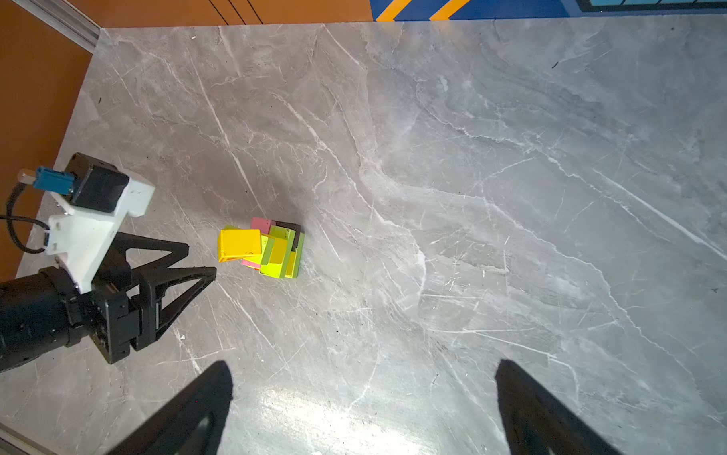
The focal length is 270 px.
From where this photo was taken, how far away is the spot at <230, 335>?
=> Close to 391 mm.
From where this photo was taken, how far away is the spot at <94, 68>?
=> Close to 549 mm.
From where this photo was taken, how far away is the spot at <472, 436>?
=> Close to 308 mm.
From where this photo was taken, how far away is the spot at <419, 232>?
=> Close to 355 mm.
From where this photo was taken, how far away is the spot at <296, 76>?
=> Close to 436 mm.
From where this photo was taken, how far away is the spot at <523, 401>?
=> Close to 80 mm.
